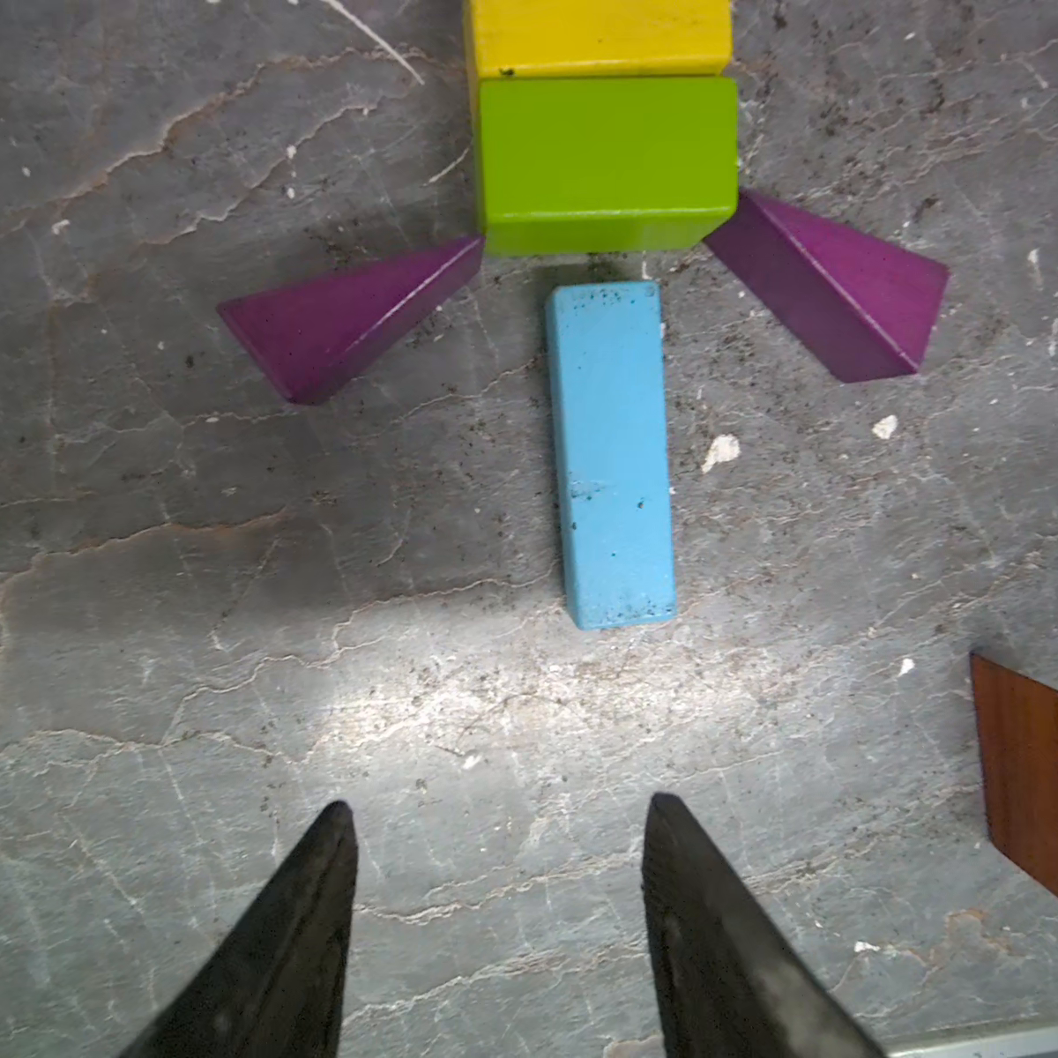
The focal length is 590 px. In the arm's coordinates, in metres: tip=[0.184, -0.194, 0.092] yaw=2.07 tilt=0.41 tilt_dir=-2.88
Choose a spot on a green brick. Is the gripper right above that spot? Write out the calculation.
Green brick: pixel (605, 156)
Going straight down, the gripper lands at: (471, 669)
Gap right in the picture ≈ 0.030 m
Gap up in the picture ≈ 0.122 m
Picture right, in the arm's axes = (cos(yaw), sin(yaw)) = (cos(2.07), sin(2.07)) = (-0.479, 0.878)
Picture up, in the arm's axes = (-sin(yaw), cos(yaw)) = (-0.878, -0.479)
Move = gap right × picture right + gap up × picture up = 0.030 × (-0.479, 0.878) + 0.122 × (-0.878, -0.479) = (-0.121, -0.032) m
New position = tip + move = (0.184, -0.194) + (-0.121, -0.032) = (0.063, -0.226) m
Distance to move = √((-0.121)² + (-0.032)²) = 0.125 m
Lined up (within 0.02 m)? 0.125 ≥ 0.02, so no
